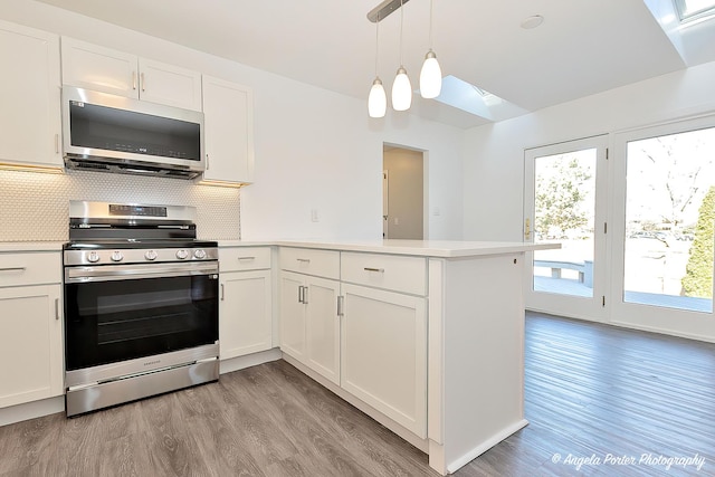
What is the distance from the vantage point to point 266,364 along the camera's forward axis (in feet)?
8.78

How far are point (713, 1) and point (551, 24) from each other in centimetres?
152

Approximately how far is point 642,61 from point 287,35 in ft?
10.4

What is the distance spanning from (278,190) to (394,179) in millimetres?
3347

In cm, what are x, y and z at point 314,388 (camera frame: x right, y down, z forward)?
(-28, 98, 223)

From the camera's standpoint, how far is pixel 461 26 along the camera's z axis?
8.05 ft

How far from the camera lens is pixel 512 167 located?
4.65 meters

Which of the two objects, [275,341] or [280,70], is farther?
[280,70]

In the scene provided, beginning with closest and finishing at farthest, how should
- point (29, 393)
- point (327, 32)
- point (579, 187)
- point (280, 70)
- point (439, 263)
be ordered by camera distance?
point (439, 263) < point (29, 393) < point (327, 32) < point (280, 70) < point (579, 187)

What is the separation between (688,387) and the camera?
2182 millimetres

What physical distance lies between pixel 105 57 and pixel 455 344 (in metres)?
2.62

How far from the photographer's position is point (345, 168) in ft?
12.3

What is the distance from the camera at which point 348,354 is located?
1.93 meters

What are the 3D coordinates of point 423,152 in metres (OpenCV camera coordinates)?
(0.92, -1.19, 4.74)

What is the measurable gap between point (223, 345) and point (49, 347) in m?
0.93

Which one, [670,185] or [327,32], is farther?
[670,185]

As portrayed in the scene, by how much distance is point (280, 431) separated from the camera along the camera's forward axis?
1.73 m

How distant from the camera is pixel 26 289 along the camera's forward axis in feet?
5.82

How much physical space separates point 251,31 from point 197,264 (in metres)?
1.73

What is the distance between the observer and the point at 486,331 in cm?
158

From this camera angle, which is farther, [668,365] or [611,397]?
[668,365]

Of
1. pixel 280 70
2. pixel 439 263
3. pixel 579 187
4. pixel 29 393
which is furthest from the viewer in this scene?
pixel 579 187

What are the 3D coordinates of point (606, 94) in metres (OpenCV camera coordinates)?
(2.72, -1.58, 3.74)
